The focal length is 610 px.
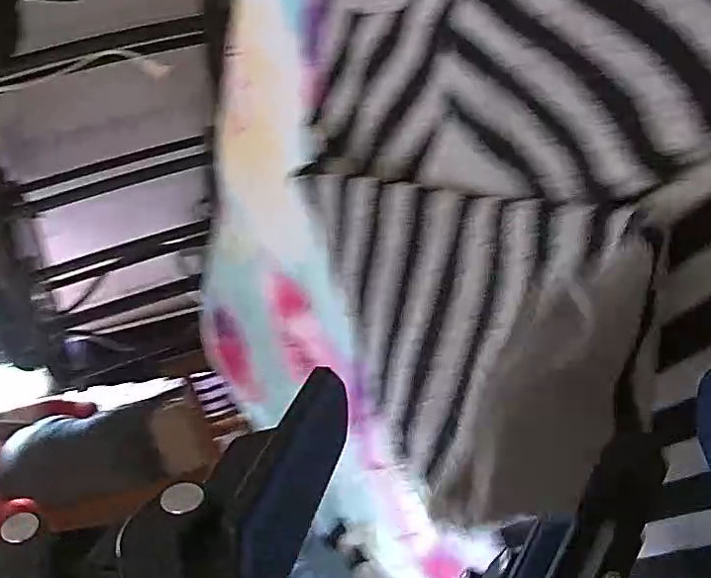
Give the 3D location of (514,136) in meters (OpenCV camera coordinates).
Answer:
(0.058, -0.057, 0.216)

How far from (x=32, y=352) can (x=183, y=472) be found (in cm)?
32.3

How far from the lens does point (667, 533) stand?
19.2 cm

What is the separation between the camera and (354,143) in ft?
1.084

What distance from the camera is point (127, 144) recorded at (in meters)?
1.109

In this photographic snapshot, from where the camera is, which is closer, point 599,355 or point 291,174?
point 599,355

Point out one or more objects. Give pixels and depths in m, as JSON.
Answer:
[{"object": "cuff", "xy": [561, 398], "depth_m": 0.136}]

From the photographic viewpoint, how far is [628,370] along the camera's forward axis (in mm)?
136

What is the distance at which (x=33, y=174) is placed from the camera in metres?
1.071

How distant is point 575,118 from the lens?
18.5 centimetres

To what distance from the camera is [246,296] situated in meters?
0.715

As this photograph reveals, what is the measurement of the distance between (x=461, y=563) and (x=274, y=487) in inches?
14.26

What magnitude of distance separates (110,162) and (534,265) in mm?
1060

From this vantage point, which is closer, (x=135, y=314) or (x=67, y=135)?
(x=67, y=135)

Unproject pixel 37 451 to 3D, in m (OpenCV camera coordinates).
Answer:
(-0.504, 0.254, 0.825)

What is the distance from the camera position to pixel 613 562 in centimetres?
10.9

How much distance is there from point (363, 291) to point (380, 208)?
5.3 centimetres

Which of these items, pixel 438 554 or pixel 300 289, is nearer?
pixel 438 554
